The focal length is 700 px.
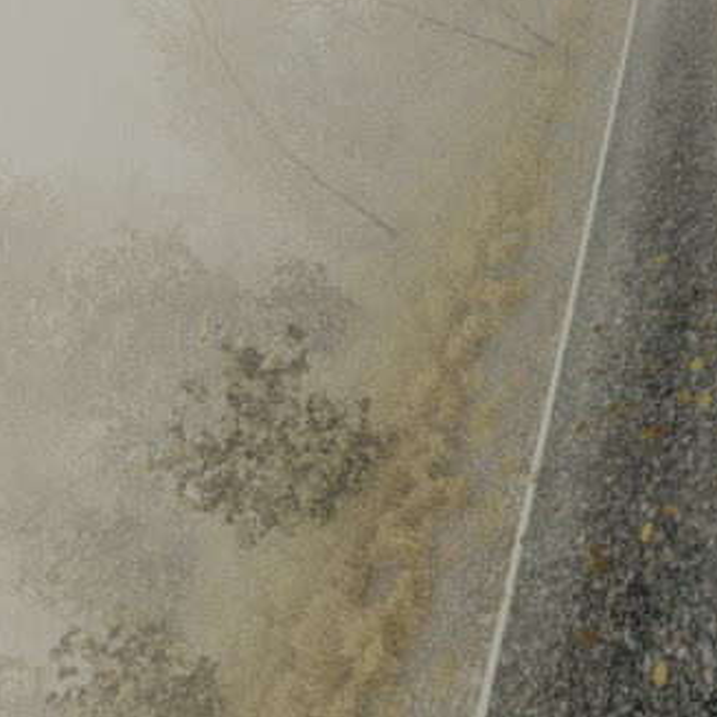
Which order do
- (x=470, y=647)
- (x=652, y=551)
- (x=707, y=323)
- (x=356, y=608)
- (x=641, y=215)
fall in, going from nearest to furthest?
(x=652, y=551) → (x=707, y=323) → (x=470, y=647) → (x=641, y=215) → (x=356, y=608)

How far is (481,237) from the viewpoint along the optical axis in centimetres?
1340

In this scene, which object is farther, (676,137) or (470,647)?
(676,137)

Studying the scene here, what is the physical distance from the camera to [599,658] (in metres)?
5.42

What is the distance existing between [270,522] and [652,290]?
246 inches

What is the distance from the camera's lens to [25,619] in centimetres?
3357

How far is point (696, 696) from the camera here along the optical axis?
454cm

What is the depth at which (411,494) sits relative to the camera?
1072 centimetres

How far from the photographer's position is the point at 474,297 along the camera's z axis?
12.3 m

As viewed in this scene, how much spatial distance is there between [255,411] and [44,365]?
11167mm

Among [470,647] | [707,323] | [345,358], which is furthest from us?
[345,358]

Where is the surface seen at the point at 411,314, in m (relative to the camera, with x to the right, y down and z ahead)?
(1.14, -1.08, 15.63)

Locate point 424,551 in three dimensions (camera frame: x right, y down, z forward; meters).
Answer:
(0.80, 2.31, 9.33)

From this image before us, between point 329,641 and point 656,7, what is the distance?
11182 mm

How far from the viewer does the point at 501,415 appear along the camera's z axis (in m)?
9.35

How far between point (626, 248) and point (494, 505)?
10.7 feet

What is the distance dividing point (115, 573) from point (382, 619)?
409 inches

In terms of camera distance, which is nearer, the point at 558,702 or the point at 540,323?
the point at 558,702

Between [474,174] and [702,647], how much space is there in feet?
46.2

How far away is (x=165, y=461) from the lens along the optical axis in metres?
10.2

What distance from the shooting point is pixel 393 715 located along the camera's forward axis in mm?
7796

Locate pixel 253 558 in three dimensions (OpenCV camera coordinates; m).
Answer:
(-2.20, 3.94, 15.20)

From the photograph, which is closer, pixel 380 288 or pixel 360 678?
pixel 360 678
